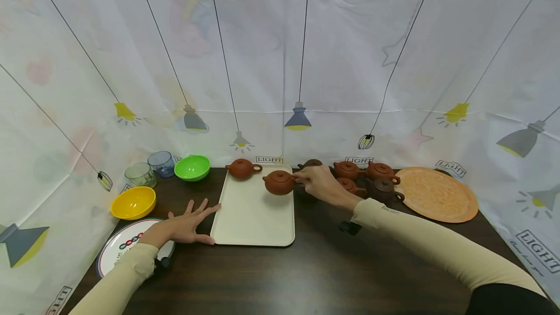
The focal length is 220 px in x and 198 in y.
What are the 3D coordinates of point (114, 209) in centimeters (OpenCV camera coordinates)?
(-44.7, 16.2, 61.1)

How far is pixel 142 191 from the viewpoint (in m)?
0.650

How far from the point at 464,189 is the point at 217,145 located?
2.484 feet

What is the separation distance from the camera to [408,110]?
55.2 cm

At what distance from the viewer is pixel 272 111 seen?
0.571 m

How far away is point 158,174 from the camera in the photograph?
0.765 m

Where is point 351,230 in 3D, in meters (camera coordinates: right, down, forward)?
(0.164, 0.167, 0.447)

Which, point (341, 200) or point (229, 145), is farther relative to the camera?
point (229, 145)

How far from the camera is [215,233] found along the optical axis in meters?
0.562

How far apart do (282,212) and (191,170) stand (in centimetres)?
35.5

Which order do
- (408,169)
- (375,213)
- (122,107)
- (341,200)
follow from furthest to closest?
(408,169) → (122,107) → (341,200) → (375,213)

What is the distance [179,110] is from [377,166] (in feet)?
1.989

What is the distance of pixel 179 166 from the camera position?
0.732m

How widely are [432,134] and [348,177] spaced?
0.263 m

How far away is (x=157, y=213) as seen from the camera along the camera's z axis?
638mm

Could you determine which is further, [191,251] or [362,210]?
[191,251]

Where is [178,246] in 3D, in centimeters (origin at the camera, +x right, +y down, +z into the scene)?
(-24.4, 25.3, 55.7)

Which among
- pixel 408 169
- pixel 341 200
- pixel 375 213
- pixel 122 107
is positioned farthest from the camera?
pixel 408 169

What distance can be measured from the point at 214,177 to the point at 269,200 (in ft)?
0.711

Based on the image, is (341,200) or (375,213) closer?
(375,213)

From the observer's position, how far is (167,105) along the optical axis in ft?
1.944

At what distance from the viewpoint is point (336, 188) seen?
45.6 centimetres

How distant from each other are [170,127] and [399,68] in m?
0.631
